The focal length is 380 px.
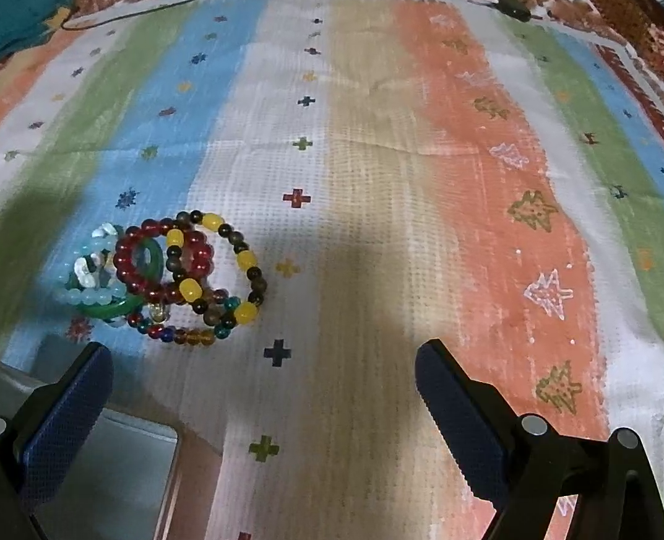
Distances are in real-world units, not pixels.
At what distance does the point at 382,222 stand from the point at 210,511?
0.699 feet

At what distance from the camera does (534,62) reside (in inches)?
16.53

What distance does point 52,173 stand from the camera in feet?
0.959

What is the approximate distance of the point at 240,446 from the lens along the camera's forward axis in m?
0.188

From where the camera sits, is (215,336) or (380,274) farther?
(380,274)

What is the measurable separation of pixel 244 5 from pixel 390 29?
236 mm

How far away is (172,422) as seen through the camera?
0.643 feet

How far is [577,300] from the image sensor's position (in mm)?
242

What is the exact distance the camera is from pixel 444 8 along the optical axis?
485 mm

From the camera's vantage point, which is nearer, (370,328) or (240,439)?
(240,439)

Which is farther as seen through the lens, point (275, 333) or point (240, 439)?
point (275, 333)

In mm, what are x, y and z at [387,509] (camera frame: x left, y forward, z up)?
(-34, 172, -126)

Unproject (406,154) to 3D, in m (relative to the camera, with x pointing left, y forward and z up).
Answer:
(-0.063, 0.301, 0.094)

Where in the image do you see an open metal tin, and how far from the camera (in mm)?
(105, 496), 113 mm

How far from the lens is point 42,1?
484 millimetres

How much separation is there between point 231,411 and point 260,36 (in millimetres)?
437

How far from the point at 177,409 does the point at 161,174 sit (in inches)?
7.70

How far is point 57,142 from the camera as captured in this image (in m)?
0.316
